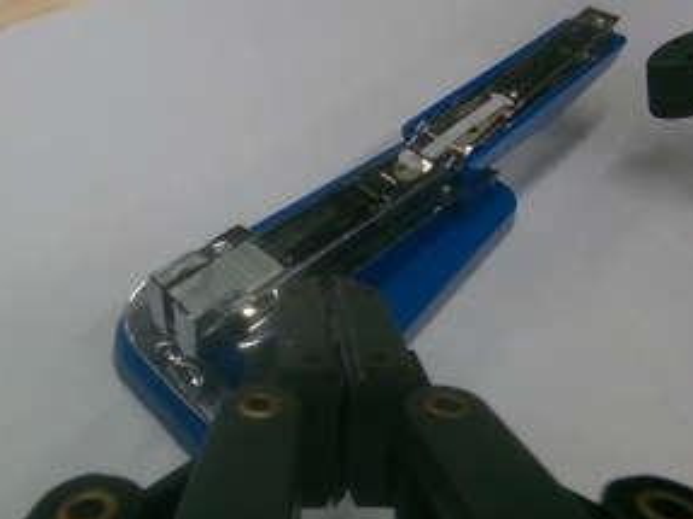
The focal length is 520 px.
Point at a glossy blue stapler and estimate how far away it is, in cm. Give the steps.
Position in the image: (406, 220)
Edges: (352, 172), (435, 308)
Apparent size = √((435 - 352)² + (308 - 172)²) = 159 px
Real size ≈ 4.5 cm
Distance from the camera = focal length × real size / apparent size = 520 × 4.5 / 159 = 14.7 cm
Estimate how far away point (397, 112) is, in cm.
22.1
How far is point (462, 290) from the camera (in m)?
0.159
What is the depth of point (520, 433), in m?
0.131
